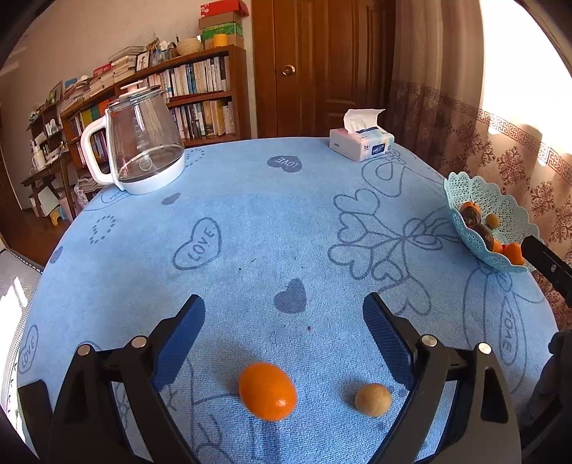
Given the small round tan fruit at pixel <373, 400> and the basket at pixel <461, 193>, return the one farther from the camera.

The basket.

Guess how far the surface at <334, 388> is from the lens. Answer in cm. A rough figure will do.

13 centimetres.

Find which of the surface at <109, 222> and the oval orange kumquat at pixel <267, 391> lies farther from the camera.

The surface at <109, 222>.

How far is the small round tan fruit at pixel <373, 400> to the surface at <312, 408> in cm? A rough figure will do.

4 centimetres.

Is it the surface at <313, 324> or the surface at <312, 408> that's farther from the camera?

The surface at <313, 324>.

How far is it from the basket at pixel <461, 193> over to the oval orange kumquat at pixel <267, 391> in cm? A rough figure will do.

40 centimetres.

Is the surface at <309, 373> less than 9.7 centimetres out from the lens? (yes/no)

No.

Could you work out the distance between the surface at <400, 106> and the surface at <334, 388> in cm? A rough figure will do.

116 centimetres.

